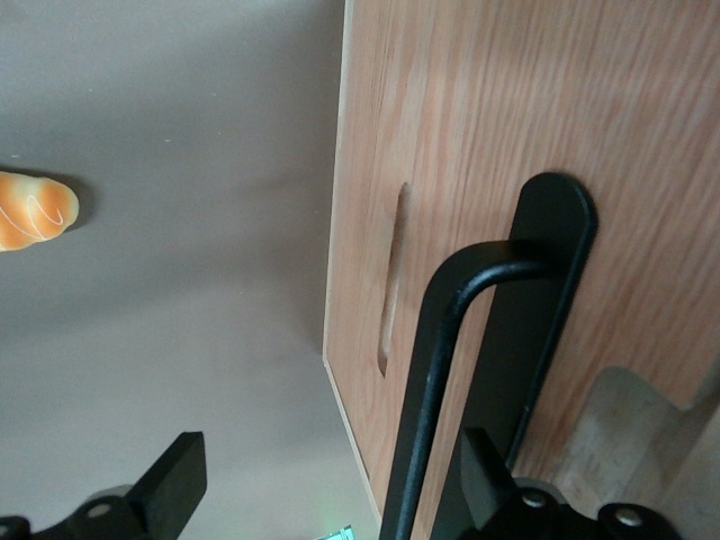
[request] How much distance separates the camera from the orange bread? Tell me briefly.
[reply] Estimated at 29.0 cm.
